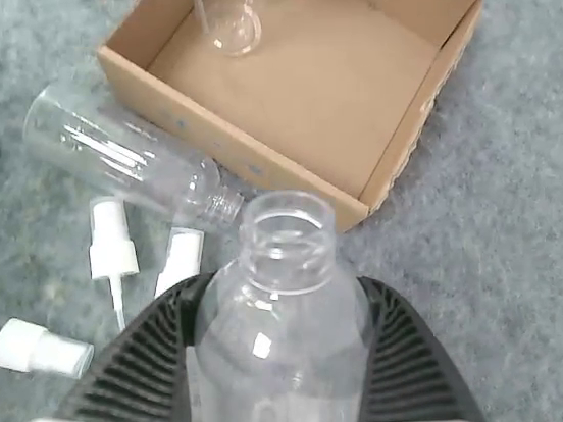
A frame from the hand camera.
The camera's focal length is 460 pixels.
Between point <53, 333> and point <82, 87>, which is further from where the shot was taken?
Point <82, 87>
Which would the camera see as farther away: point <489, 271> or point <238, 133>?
Point <489, 271>
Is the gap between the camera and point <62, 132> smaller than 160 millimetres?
No
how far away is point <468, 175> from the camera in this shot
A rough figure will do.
304 millimetres
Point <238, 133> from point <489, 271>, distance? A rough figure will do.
177 millimetres
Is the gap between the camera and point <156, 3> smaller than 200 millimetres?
No
